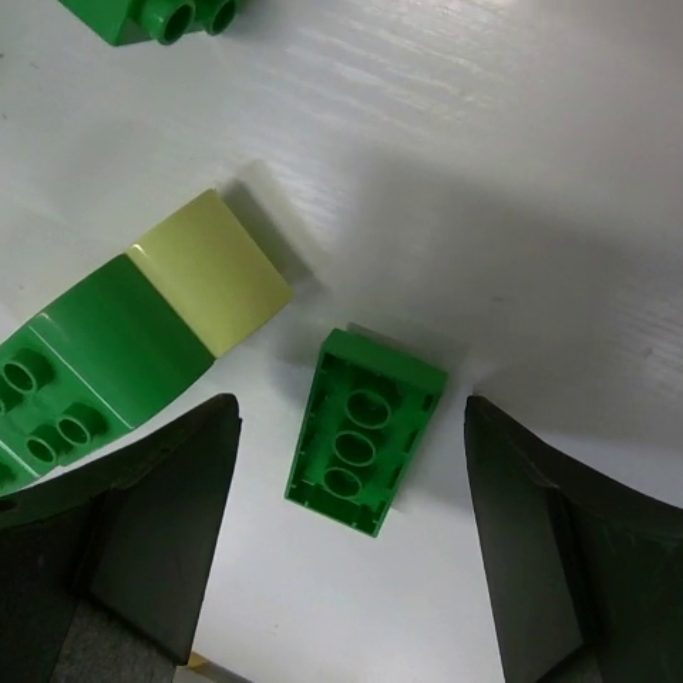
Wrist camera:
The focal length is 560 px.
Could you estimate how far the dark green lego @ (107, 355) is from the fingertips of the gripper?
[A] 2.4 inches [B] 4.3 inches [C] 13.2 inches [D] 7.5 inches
[A]
